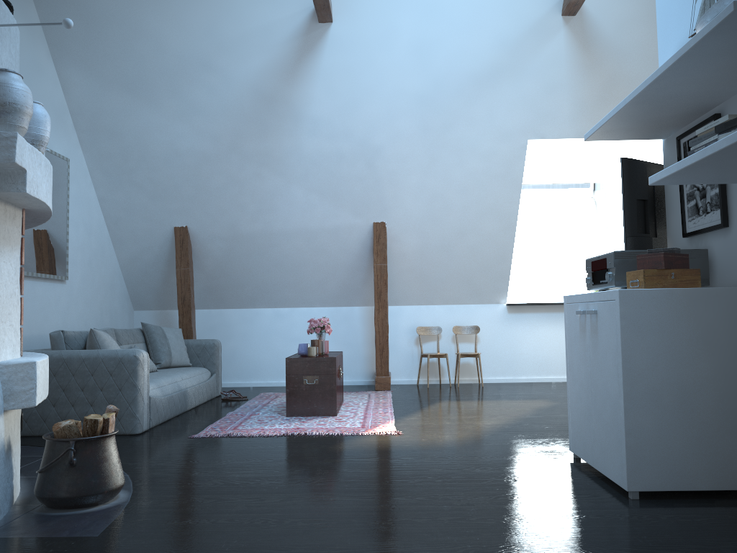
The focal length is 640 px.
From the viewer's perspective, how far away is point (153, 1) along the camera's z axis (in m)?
5.69

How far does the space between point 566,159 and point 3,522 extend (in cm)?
647

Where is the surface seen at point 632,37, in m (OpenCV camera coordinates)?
(2.43, -2.20, 5.86)

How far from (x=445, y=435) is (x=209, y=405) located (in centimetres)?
274

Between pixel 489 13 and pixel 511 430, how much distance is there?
367 cm

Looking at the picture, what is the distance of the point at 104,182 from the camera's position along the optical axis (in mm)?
6790

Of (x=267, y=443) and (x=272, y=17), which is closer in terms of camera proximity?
(x=267, y=443)

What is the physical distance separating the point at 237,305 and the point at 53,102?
3.01 meters

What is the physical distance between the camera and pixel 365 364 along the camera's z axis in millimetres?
7762

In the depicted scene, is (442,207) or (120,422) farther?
(442,207)

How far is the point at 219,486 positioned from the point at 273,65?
4187 millimetres

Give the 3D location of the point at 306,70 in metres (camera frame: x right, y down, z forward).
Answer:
(-0.58, -1.95, 6.06)

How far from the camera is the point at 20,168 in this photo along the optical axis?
267cm

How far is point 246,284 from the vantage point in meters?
7.60

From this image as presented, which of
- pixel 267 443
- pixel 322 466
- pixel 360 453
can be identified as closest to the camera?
pixel 322 466

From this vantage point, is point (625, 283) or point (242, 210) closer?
point (625, 283)

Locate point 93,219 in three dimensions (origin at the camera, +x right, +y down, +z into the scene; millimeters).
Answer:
(-2931, -609, 6796)

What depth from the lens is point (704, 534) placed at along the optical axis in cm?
234

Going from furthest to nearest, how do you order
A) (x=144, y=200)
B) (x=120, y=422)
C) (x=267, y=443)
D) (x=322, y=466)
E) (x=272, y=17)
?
(x=144, y=200), (x=272, y=17), (x=120, y=422), (x=267, y=443), (x=322, y=466)

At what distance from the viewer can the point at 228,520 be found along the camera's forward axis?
2.60 metres

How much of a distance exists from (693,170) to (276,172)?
4771 millimetres

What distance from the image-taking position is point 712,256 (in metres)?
3.22

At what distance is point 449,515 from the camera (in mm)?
2623
